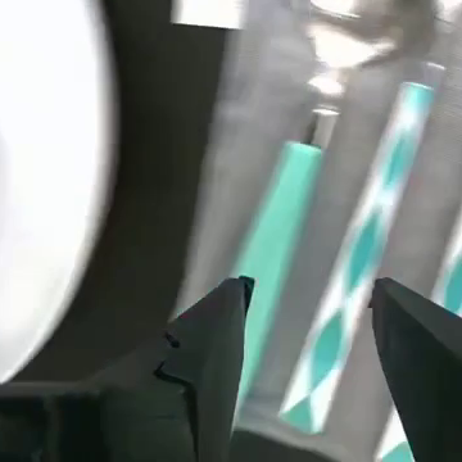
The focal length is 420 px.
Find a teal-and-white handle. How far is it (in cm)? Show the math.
Location: (321, 363)
Endpoints: (297, 429), (416, 85)
Apparent span = √((416 - 297)² + (429 - 85)²) = 364 px
Actual span ≈ 12.7 cm
Depth = focal length · actual span / apparent span = 420 · 12.7 / 364 = 14.7 cm
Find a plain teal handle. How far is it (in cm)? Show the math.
Location: (263, 262)
Endpoints: (237, 265), (284, 280)
Apparent span = √((284 - 237)² + (280 - 265)²) = 49 px
Actual span ≈ 1.8 cm
Depth = focal length · actual span / apparent span = 420 · 1.8 / 49 = 15.4 cm
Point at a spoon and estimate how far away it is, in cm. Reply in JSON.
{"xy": [361, 31], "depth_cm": 12.9}
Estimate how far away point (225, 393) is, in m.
0.084
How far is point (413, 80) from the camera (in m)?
0.130
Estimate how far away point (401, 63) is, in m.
0.130
